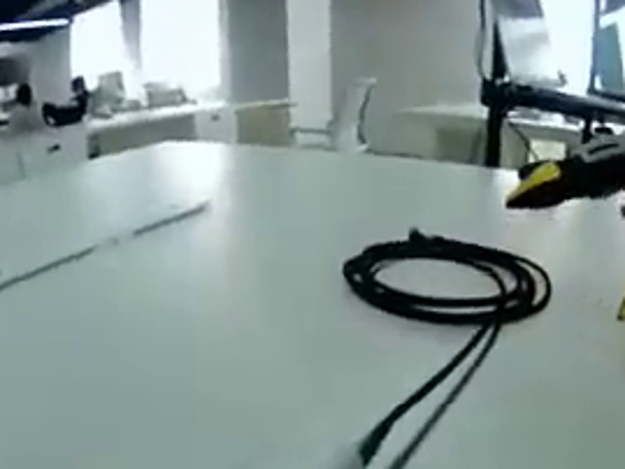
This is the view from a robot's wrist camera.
3D dist the surface at column 410, row 270 to the surface at column 135, row 22	6.550 m
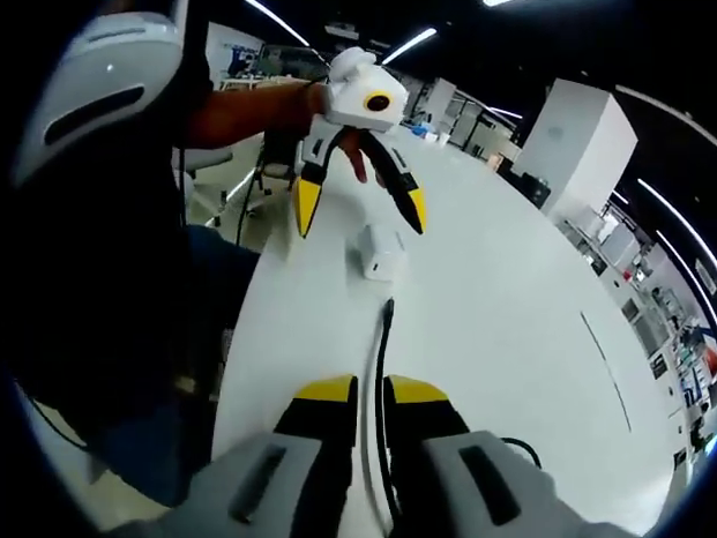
3D dist the surface at column 557, row 375 to the surface at column 328, row 372	0.277 m
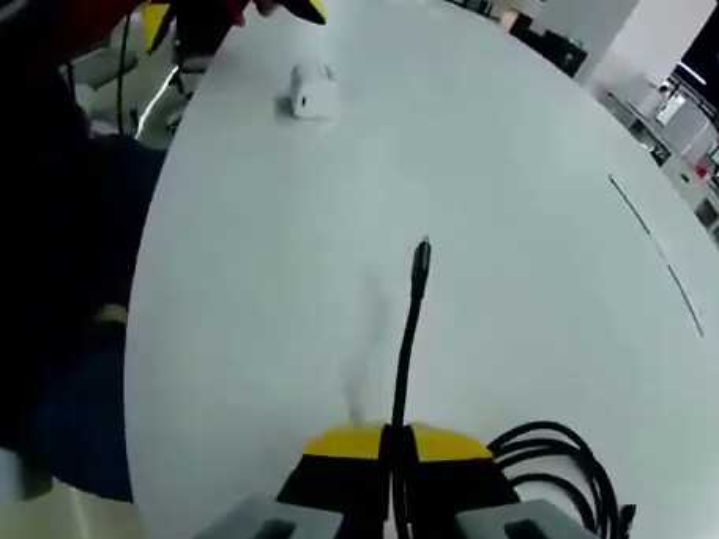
3D dist the surface at column 371, row 407 to the surface at column 596, row 438	0.153 m
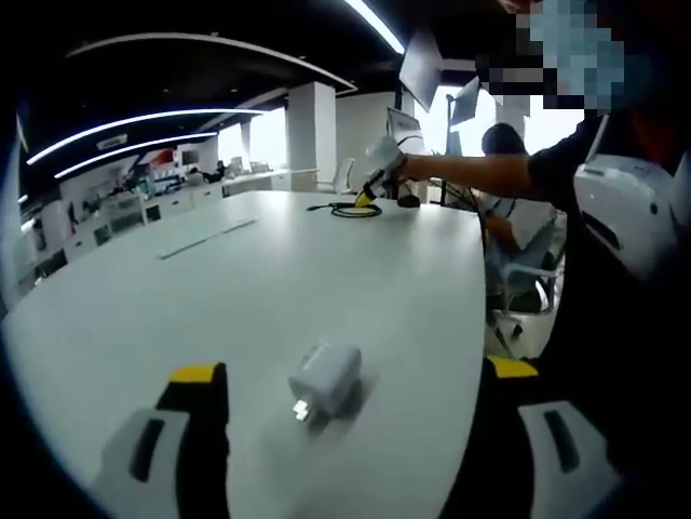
3D dist the surface at column 348, row 367 to the surface at column 231, row 233	0.503 m
